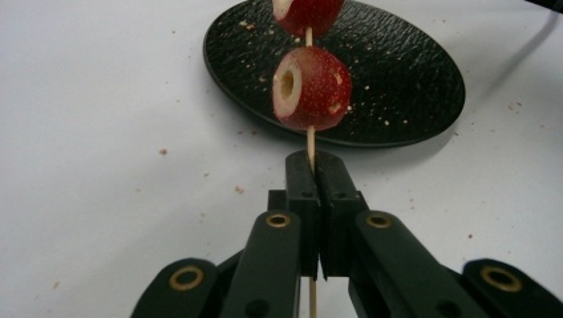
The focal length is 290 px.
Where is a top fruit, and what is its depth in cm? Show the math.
Pixel: (299, 15)
Opposite edges: (276, 18), (335, 18)
Span in pixels = 335 − 276 = 59 px
Actual span ≈ 2.2 cm
Distance = focal length × actual span / span in pixels = 290 × 2.2 / 59 = 10.8 cm
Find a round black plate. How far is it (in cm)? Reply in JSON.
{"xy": [406, 101], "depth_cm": 21.9}
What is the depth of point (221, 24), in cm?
24.0
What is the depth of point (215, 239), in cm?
14.9
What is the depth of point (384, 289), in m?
0.057
